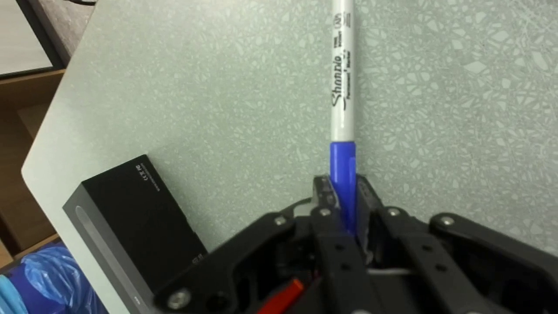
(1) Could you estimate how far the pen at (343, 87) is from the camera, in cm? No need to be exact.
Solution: ~17 centimetres
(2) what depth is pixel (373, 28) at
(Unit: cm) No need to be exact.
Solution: ~18 centimetres
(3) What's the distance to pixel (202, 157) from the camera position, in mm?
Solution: ~322 millimetres
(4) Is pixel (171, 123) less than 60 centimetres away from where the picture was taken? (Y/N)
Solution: Y
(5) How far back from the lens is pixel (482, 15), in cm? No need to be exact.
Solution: ~15 centimetres
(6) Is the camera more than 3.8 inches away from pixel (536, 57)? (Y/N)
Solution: Y
